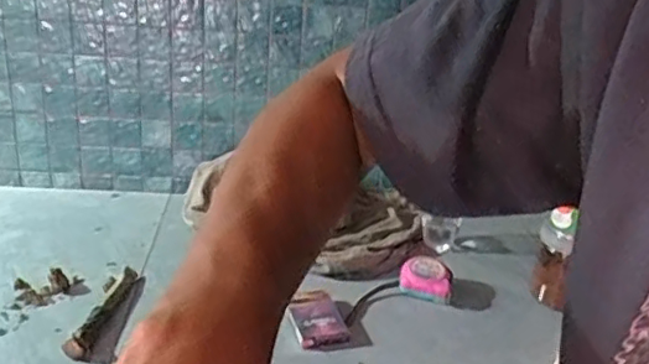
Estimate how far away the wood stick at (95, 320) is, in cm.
83.0
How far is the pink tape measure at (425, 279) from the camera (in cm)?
92.9
